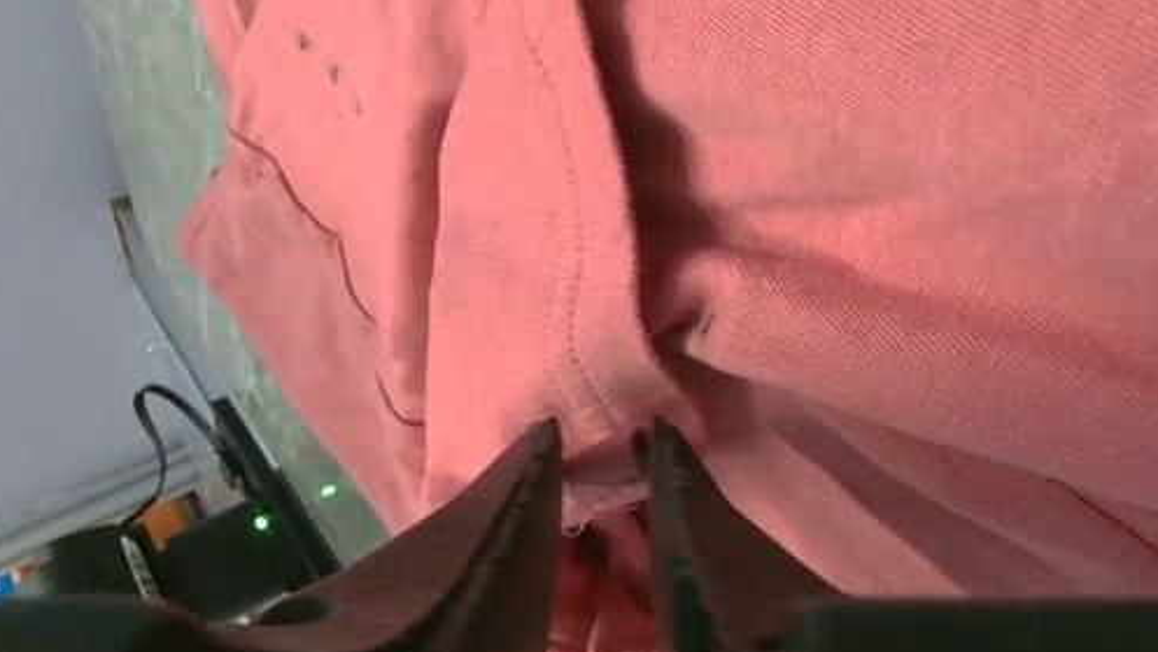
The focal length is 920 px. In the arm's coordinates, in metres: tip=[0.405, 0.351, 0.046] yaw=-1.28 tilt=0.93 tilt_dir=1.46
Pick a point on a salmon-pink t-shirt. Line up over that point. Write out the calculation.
Salmon-pink t-shirt: at (968, 124)
Going straight down, the gripper lands at: (620, 433)
Gap right in the picture ≈ 0.045 m
Gap up in the picture ≈ 0.064 m
Picture right, in the arm's axes = (cos(yaw), sin(yaw)) = (cos(-1.28), sin(-1.28)) = (0.287, -0.958)
Picture up, in the arm's axes = (-sin(yaw), cos(yaw)) = (0.958, 0.287)
Move = gap right * picture right + gap up * picture up = 0.045 * (0.287, -0.958) + 0.064 * (0.958, 0.287) = (0.074, -0.025) m
New position = tip + move = (0.405, 0.351) + (0.074, -0.025) = (0.479, 0.326) m
Length of the move = sqrt(0.074^2 + (-0.025)^2) = 0.078 m
Lined up before the move (within 0.02 m)? 0.078 >= 0.02, so no
